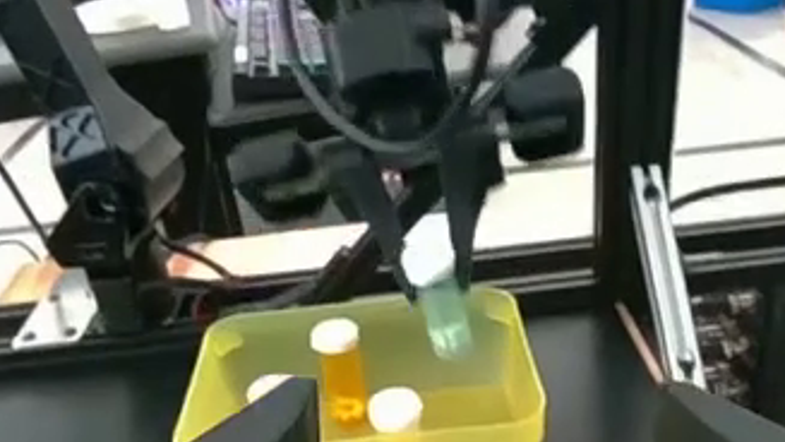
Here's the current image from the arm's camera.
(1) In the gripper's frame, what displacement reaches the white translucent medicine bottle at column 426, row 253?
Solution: left by 0.8 centimeters; down by 6.8 centimeters; forward by 27.8 centimeters
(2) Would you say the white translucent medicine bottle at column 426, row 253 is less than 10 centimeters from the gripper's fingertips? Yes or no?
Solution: no
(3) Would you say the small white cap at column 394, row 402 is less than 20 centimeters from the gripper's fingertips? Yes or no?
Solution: no
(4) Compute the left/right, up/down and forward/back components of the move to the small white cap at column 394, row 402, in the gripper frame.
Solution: left by 2.4 centimeters; down by 13.9 centimeters; forward by 25.1 centimeters
